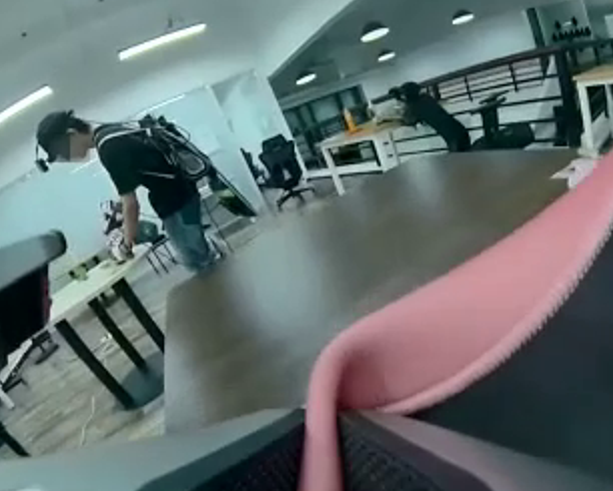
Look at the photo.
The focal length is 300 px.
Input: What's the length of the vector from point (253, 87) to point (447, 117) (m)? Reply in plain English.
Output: Estimated: 3.79 m.
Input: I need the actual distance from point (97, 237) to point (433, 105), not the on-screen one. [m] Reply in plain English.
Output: Approximately 4.62 m.
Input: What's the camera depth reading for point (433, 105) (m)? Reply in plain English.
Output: 1.96 m or so.
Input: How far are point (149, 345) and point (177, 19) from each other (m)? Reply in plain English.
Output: ~4.42 m
